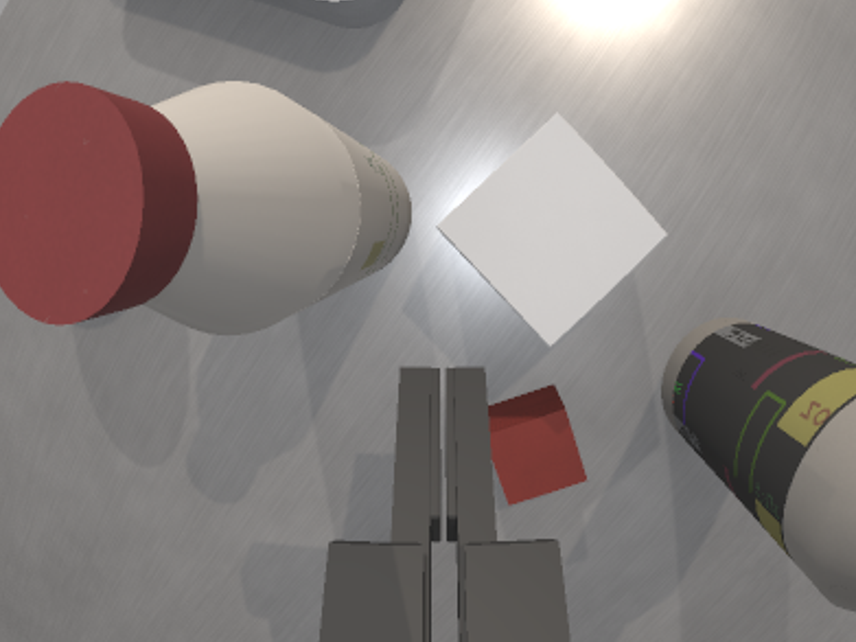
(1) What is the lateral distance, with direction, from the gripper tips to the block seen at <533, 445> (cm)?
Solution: 3.2 right
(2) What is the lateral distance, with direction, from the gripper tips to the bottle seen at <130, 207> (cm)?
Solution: 3.5 left
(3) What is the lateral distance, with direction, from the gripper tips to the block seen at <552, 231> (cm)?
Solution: 3.3 right
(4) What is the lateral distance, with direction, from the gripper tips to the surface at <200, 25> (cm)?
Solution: 10.7 left
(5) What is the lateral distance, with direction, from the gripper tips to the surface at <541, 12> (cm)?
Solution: 4.1 right
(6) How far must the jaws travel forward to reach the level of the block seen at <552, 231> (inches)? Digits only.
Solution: 1.9
